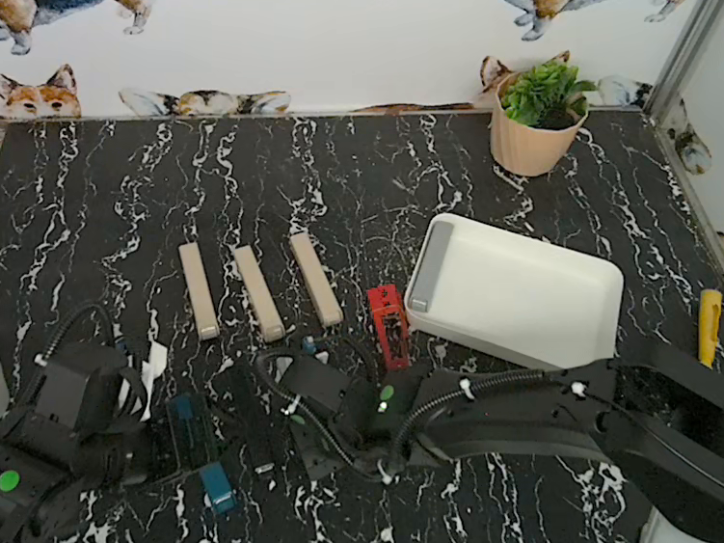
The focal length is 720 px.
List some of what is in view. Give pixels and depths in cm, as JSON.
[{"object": "black plier", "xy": [262, 447], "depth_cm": 88.0}, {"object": "teal plier", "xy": [220, 493], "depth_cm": 82.4}, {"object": "beige plier", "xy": [203, 299], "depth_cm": 98.3}]
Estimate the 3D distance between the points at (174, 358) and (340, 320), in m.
0.229
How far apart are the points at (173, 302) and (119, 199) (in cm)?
21.6
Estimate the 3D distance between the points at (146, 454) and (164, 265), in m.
0.417
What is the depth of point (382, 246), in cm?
107.1
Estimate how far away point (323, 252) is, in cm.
106.7
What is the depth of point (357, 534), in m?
0.816
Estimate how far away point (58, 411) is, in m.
0.585
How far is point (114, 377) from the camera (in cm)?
61.0
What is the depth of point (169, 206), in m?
1.123
